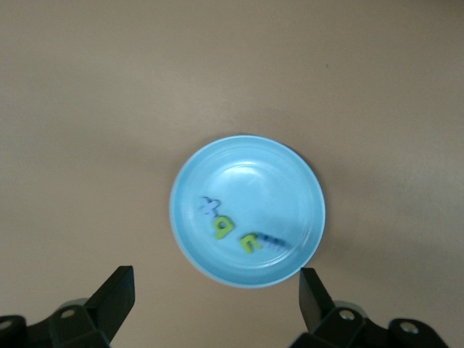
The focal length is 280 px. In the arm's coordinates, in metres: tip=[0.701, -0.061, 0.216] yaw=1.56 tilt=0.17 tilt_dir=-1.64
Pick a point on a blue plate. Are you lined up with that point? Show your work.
Blue plate: pixel (247, 209)
Spot straight below the gripper: (254, 210)
Offset right in the picture: about -0.009 m
Offset up in the picture: about 0.001 m
Picture right, in the arm's axes = (cos(yaw), sin(yaw)) = (cos(1.56), sin(1.56)) = (0.011, 1.000)
Picture up, in the arm's axes = (-sin(yaw), cos(yaw)) = (-1.000, 0.011)
Move = offset right * picture right + offset up * picture up = -0.009 * (0.011, 1.000) + 0.001 * (-1.000, 0.011) = (-0.001, -0.009) m
New position = tip + move = (0.701, -0.061) + (-0.001, -0.009) = (0.700, -0.070) m
Distance to move = sqrt((-0.001)^2 + (-0.009)^2) = 0.009 m
Lined up (within 0.02 m)? 0.009 < 0.02, so yes
